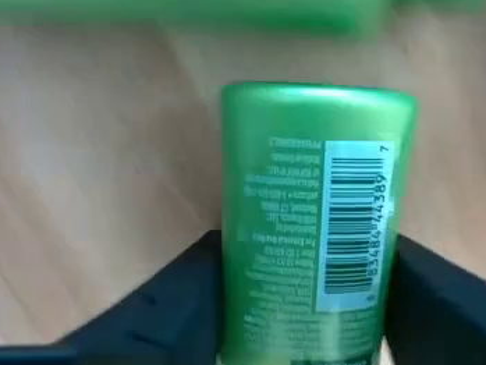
Quick one: fingertip distance to the green bottle located at x=316, y=138? Round it.
4 cm.
